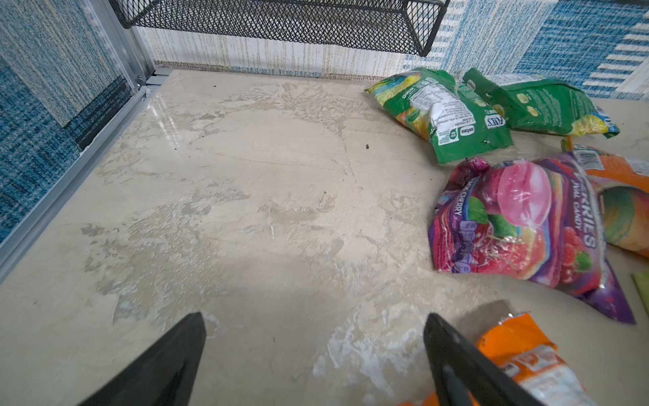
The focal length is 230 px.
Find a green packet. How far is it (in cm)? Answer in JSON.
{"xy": [433, 105], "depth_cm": 25.0}
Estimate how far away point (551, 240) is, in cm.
16.0
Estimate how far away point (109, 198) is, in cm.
20.8
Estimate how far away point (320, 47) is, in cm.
36.7
